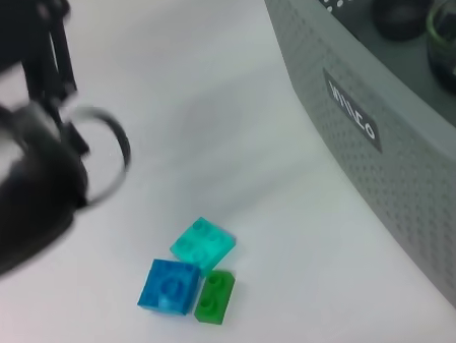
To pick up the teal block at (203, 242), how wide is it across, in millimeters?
Around 30 mm.
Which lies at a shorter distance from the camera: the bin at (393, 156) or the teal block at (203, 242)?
The bin.
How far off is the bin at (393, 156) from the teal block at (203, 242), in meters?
Around 0.162 m.
